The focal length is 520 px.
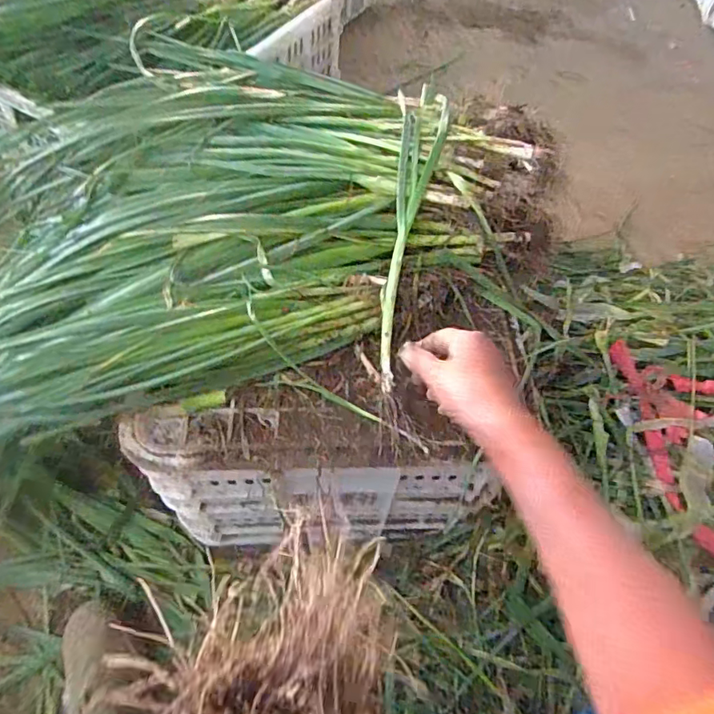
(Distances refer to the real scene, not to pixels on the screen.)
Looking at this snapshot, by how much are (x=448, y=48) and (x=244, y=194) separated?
96.2 centimetres

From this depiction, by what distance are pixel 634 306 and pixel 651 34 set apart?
0.93 m

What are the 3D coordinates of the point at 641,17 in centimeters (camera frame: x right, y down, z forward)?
(69.7, -83.2, 128.1)

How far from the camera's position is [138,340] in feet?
1.68

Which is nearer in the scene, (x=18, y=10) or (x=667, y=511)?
(x=667, y=511)

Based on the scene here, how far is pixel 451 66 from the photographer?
4.114 feet

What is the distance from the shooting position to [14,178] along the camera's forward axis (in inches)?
27.52

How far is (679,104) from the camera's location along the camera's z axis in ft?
3.86

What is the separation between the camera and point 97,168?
0.63 m

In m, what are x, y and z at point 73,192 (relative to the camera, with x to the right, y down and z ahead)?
(-0.343, -0.199, 0.633)

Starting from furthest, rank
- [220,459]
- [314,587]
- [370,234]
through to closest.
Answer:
[314,587]
[370,234]
[220,459]

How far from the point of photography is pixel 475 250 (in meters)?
0.57

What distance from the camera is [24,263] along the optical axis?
2.069 feet

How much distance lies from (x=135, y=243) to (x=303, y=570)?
1.544 ft

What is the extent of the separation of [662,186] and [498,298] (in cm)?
80.6

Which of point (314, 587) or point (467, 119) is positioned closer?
point (467, 119)

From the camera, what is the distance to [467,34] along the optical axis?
130.4 centimetres

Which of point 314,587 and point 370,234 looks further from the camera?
point 314,587

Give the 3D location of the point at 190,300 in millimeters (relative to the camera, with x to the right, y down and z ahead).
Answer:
(-169, -57, 528)

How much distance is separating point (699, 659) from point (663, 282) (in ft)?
2.02

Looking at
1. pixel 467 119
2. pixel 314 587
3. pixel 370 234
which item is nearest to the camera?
pixel 370 234

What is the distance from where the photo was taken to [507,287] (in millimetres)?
594

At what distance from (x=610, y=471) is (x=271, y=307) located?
431 millimetres
